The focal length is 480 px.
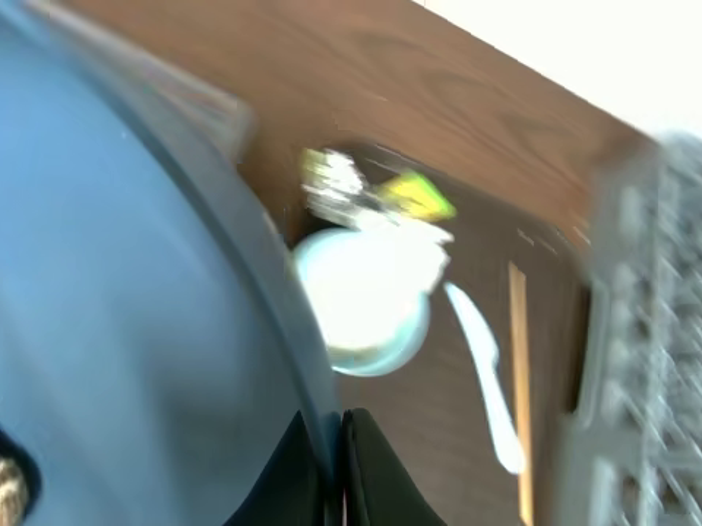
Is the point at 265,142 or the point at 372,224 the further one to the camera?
the point at 265,142

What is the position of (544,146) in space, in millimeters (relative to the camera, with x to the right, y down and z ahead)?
(230, -139, 573)

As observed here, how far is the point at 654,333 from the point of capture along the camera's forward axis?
417 millimetres

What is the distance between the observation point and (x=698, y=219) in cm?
47.8

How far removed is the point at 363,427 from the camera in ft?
0.267

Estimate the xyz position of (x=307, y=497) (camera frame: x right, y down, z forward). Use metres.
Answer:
(-0.006, 0.030, 0.060)

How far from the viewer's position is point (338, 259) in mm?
410

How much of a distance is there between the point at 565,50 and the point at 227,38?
1.302ft

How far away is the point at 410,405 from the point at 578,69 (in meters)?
0.464

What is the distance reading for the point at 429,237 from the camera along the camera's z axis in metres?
0.446

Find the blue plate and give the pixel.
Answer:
(54, 250)

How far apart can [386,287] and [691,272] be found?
0.953 ft

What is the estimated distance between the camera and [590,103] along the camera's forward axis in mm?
624

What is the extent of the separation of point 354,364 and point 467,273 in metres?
0.160

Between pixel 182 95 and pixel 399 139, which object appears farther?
pixel 399 139

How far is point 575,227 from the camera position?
1.795 ft

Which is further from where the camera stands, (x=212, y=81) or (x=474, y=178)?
(x=474, y=178)

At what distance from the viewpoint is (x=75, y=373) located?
0.438ft
